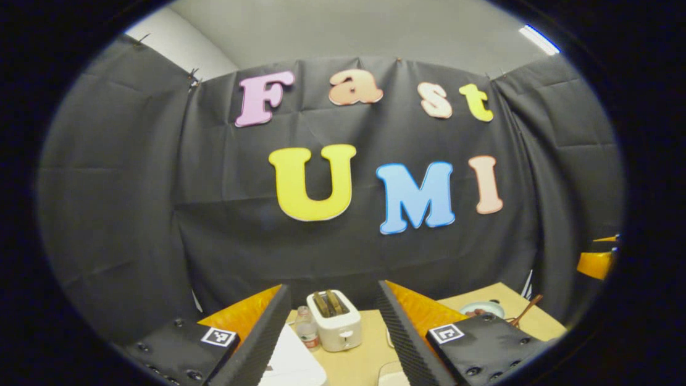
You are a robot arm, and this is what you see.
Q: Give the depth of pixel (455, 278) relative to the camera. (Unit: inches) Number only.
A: 27.3
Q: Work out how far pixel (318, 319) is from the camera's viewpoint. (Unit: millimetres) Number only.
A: 442
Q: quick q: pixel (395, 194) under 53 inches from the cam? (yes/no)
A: Yes.
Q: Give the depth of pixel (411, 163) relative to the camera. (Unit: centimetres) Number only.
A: 72.0
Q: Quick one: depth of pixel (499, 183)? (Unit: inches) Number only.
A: 28.2
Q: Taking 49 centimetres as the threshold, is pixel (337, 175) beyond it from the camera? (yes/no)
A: Yes.
